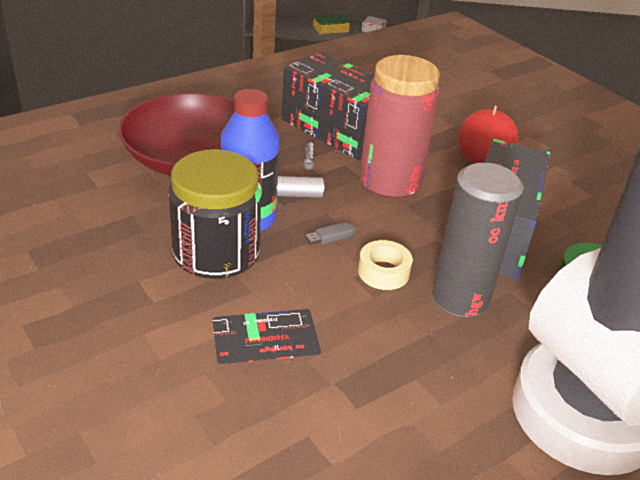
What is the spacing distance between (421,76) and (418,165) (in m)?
0.097

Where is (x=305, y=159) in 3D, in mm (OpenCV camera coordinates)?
(-16, -89, 838)

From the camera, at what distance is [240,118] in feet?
2.249

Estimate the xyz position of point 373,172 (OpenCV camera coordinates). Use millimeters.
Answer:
(56, -71, 794)

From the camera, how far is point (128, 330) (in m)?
0.632

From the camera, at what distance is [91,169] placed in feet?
2.662

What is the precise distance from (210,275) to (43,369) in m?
0.162

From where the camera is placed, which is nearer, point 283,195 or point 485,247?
point 485,247

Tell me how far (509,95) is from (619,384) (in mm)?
601

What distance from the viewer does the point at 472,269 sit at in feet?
2.082

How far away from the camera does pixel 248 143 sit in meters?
0.687

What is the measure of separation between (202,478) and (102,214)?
324mm

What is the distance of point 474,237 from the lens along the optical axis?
2.017 feet

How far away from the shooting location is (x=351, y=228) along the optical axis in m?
0.747

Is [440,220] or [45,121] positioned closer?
[440,220]

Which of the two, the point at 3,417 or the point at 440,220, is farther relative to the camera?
the point at 440,220

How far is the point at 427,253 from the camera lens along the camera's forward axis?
74.1 cm

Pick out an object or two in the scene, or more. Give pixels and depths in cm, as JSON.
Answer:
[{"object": "card", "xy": [265, 336], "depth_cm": 63.7}, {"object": "plug", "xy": [331, 233], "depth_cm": 73.8}]
